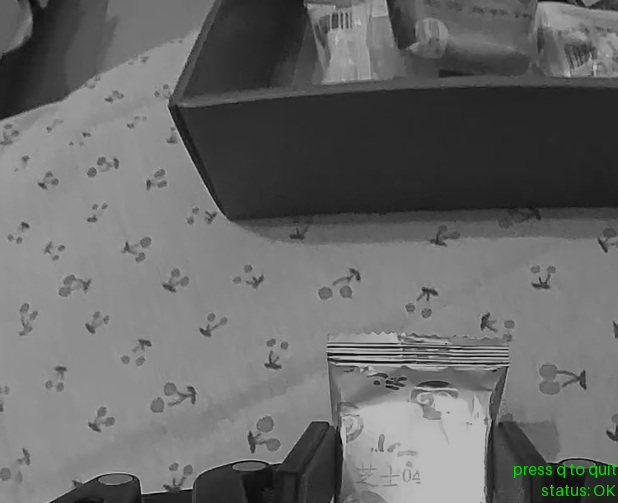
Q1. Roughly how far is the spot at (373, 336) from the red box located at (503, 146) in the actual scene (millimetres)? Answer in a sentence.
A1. distance from the spot at (373, 336) to the red box located at (503, 146) is roughly 100 millimetres

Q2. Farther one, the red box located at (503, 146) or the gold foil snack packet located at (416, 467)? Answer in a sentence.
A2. Comparing the gold foil snack packet located at (416, 467) and the red box located at (503, 146), the more distant object is the red box.

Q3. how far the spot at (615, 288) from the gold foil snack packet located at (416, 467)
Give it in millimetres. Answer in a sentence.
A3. The distance separating the spot at (615, 288) and the gold foil snack packet located at (416, 467) is roughly 124 millimetres.

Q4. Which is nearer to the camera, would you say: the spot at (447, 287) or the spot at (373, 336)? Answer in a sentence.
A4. Checking the spot at (447, 287) against the spot at (373, 336), the one with less depth is the spot at (373, 336).

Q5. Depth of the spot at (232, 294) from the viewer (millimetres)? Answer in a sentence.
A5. The range from the camera to the spot at (232, 294) is 253 millimetres.

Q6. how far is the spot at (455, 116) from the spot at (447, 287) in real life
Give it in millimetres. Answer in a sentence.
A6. The segment joining the spot at (447, 287) and the spot at (455, 116) has a length of 66 millimetres.

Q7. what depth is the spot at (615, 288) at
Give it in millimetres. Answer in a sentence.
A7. The camera sees the spot at (615, 288) at a depth of 219 millimetres.

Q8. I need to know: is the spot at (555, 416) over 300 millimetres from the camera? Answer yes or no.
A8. No

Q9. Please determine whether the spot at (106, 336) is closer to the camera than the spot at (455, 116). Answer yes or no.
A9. No

